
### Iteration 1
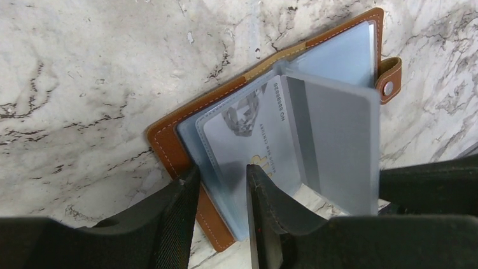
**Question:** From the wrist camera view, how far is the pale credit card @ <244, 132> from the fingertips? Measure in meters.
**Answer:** 0.023 m


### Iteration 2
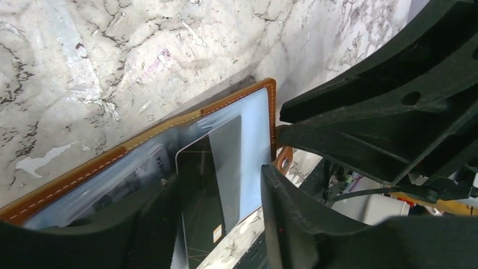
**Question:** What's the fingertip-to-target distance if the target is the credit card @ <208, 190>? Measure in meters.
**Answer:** 0.020 m

